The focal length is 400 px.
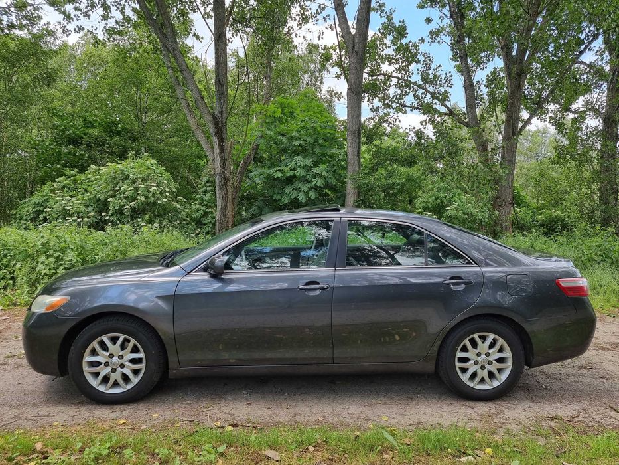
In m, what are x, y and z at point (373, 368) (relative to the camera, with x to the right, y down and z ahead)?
(0.55, 1.16, 3.40)

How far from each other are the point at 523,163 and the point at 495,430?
2086 inches

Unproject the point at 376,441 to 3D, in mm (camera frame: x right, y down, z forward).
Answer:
(463, 1442, 2740)

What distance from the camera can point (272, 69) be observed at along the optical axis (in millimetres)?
14195

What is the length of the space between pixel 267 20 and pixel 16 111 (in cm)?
1459

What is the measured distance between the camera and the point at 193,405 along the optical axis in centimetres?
330

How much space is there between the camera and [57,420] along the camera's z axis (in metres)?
3.05

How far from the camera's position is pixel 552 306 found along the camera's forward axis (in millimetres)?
3406

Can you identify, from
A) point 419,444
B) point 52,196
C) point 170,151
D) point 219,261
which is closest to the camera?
point 419,444

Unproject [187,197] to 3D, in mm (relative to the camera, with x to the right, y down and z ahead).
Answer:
(-6135, -1750, 19922)

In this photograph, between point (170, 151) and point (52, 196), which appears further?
point (170, 151)

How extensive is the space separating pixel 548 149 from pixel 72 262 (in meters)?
70.0

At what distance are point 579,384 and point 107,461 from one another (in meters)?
4.08

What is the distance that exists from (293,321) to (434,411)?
137 centimetres

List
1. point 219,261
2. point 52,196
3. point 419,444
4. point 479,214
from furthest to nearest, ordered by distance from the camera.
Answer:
point 52,196 > point 479,214 > point 219,261 > point 419,444

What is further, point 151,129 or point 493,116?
point 151,129

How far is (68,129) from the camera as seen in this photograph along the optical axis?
52.8 feet

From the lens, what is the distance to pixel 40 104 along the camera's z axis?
21.2 metres

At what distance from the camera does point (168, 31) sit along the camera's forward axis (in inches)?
338

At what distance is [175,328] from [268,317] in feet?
2.51

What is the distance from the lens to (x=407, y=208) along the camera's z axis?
12.5m

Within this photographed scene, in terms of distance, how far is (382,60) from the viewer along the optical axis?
1391 cm
